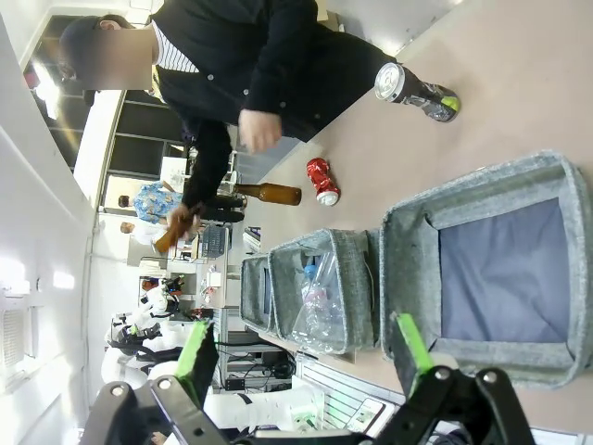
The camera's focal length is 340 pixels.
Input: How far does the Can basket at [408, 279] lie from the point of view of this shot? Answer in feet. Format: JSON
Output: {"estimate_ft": 1.6}
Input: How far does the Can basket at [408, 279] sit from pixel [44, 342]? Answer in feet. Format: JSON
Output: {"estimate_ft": 12.6}
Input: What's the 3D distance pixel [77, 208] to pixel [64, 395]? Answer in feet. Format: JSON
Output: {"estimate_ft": 8.3}
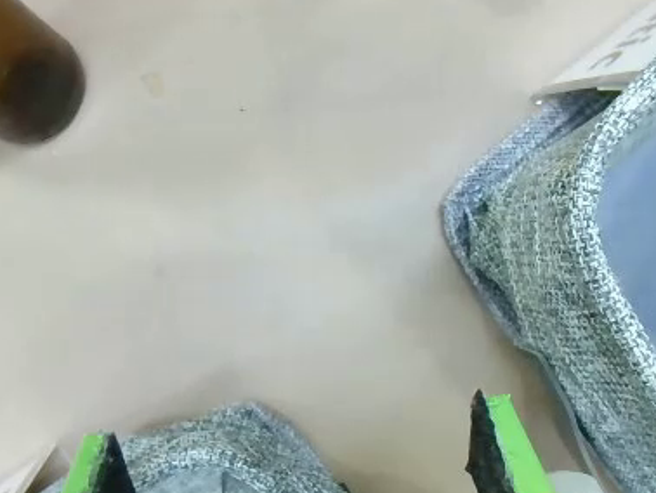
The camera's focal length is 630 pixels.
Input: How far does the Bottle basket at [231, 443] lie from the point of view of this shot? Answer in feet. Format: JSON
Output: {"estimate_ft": 0.6}
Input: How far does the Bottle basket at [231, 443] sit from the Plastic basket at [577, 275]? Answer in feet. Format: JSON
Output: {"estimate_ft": 0.4}
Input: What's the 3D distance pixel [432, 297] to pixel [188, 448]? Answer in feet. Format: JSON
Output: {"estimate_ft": 0.4}
